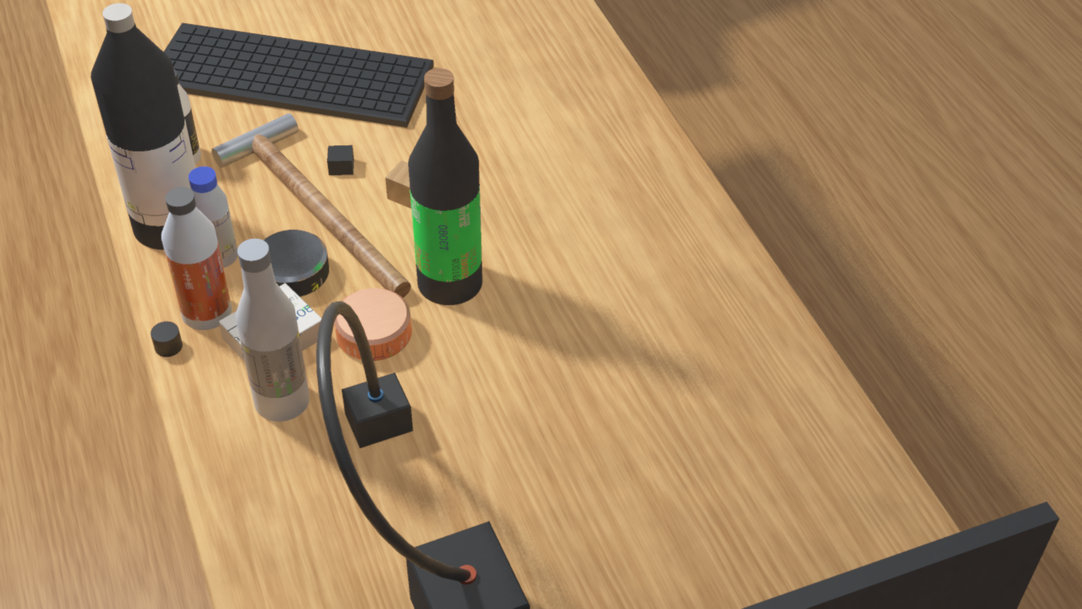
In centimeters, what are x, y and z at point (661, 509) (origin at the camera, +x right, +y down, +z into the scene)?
(12.2, 20.9, 150.1)

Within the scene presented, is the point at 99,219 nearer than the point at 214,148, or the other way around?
the point at 214,148

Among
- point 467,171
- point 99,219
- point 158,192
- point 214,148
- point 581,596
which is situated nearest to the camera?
point 581,596

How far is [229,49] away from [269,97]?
0.12 m

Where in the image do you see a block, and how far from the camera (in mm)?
[340,160], 1819 mm

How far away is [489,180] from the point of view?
1.83 meters

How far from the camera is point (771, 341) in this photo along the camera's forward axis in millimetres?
1655

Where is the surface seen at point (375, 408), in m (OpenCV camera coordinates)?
(-0.172, 0.108, 1.528)

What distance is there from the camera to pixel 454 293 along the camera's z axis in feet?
5.49

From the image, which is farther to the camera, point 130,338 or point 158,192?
point 130,338

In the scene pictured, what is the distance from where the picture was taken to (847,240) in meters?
2.82

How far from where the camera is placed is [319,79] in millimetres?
1934

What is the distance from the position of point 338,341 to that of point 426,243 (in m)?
0.15

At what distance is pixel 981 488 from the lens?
2.43 metres

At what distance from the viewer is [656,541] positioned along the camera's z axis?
147.5cm

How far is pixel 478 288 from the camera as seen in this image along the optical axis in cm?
169.7

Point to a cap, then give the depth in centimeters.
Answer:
[166, 338], 161.6 centimeters

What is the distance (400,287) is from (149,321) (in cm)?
28.6

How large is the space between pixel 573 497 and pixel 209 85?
31.23 inches
